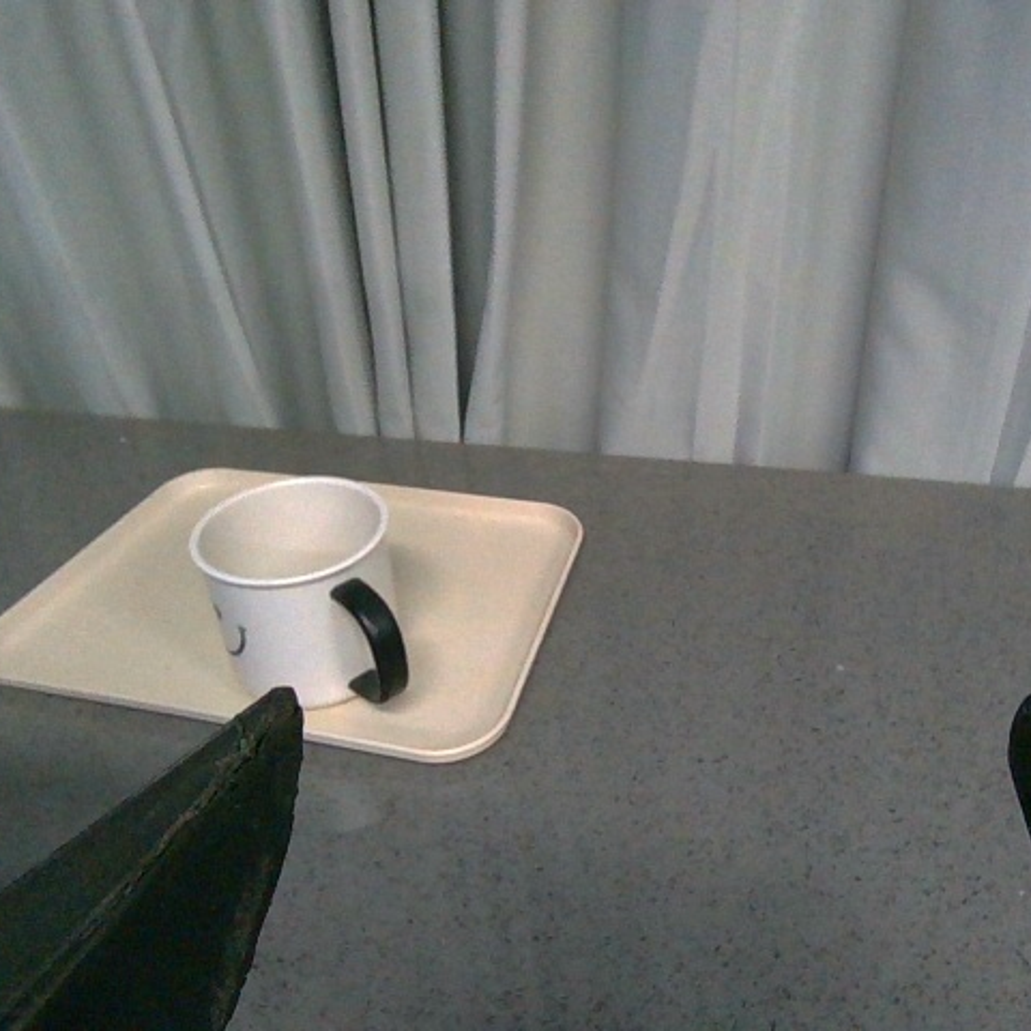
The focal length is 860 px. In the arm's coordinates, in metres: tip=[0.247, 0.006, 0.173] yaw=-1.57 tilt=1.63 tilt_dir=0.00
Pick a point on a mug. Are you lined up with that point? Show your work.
Mug: pixel (288, 587)
Where the gripper would land if lowered straight down: below the picture
Error right in the picture ~ -0.143 m
Error up in the picture ~ 0.248 m
Picture right, in the arm's axes = (cos(yaw), sin(yaw)) = (cos(-1.57), sin(-1.57)) = (0.001, -1.000)
Picture up, in the arm's axes = (-sin(yaw), cos(yaw)) = (1.000, 0.001)
Move = error right * picture right + error up * picture up = -0.143 * (0.001, -1.000) + 0.248 * (1.000, 0.001) = (0.248, 0.143) m
Goal = tip + move = (0.247, 0.006) + (0.248, 0.143) = (0.495, 0.149) m
Length of the move = sqrt(0.248**2 + 0.143**2) = 0.286 m
Lined up (within 0.02 m)? 0.286 >= 0.02, so no
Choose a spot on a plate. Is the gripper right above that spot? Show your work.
Plate: pixel (482, 583)
Where the gripper would land if lowered straight down: below the picture
Error right in the picture ~ -0.075 m
Error up in the picture ~ 0.372 m
Picture right, in the arm's axes = (cos(yaw), sin(yaw)) = (cos(-1.57), sin(-1.57)) = (0.001, -1.000)
Picture up, in the arm's axes = (-sin(yaw), cos(yaw)) = (1.000, 0.001)
Move = error right * picture right + error up * picture up = -0.075 * (0.001, -1.000) + 0.372 * (1.000, 0.001) = (0.372, 0.075) m
Goal = tip + move = (0.247, 0.006) + (0.372, 0.075) = (0.619, 0.081) m
Length of the move = sqrt(0.372**2 + 0.075**2) = 0.379 m
Lined up (within 0.02 m)? 0.379 >= 0.02, so no
